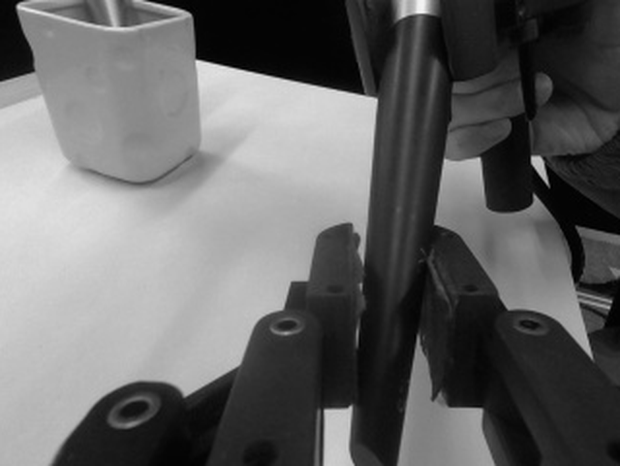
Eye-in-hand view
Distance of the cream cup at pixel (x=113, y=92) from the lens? 273 millimetres
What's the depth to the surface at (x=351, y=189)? 347 millimetres
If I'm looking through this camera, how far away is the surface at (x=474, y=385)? 74 millimetres
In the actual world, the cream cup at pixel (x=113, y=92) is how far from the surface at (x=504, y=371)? 283 millimetres
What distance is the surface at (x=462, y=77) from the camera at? 100 millimetres
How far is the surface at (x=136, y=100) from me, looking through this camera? 280 millimetres
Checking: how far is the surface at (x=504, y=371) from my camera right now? 60 millimetres
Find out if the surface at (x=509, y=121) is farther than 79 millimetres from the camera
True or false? True
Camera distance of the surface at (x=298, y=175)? 355 millimetres
